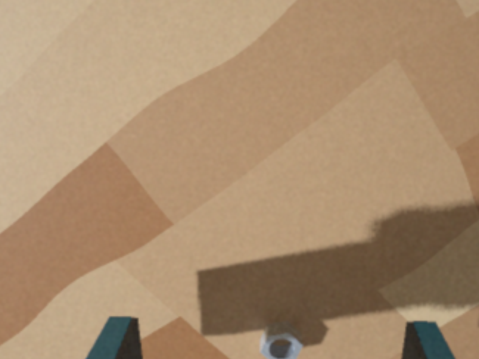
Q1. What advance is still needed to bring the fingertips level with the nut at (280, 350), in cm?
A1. 1.4

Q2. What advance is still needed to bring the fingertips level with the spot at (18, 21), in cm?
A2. 1.2

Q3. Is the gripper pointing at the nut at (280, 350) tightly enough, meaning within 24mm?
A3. Yes.

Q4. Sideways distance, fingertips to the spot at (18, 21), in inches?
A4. left by 2.0

